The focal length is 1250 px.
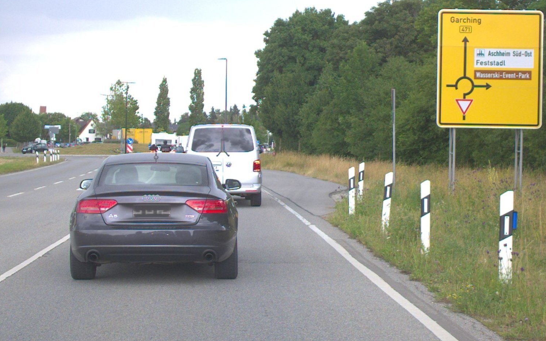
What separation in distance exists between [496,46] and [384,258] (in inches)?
611

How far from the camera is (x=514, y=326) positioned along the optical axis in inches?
397

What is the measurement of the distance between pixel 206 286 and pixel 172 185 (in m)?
1.15

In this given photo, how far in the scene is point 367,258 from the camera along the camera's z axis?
16.8 m

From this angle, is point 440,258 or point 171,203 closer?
point 171,203

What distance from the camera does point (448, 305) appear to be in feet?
38.5

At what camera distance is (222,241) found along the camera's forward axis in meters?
12.7

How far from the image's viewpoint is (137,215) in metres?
12.8

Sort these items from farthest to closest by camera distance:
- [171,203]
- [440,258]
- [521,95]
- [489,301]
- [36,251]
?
[521,95], [36,251], [440,258], [171,203], [489,301]

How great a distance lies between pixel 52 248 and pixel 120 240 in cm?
561

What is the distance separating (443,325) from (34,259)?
7438 millimetres

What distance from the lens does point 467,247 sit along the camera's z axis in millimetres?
17229

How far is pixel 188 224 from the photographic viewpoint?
1276 cm

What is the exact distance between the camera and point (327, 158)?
2847 inches

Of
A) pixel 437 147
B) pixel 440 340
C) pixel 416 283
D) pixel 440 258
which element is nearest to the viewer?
pixel 440 340

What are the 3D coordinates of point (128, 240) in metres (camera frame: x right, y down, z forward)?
(-1.46, 0.71, 12.65)

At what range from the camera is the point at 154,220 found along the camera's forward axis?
41.6 feet

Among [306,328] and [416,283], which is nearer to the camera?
[306,328]

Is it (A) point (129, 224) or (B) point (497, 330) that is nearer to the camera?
(B) point (497, 330)

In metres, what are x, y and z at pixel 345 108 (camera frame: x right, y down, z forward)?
(4.52, -3.86, 77.75)

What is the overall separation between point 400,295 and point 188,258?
7.10ft

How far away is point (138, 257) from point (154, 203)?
1.86 feet

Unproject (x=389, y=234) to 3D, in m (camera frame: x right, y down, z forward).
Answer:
(1.86, 1.02, 20.05)
